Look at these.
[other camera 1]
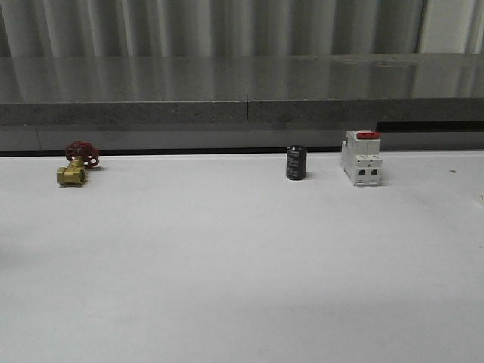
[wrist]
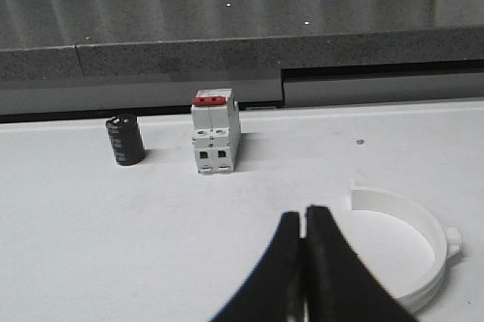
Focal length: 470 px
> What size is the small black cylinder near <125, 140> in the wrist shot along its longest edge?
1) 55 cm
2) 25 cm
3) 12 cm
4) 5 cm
4
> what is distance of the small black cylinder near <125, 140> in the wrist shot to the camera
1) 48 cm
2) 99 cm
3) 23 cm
1
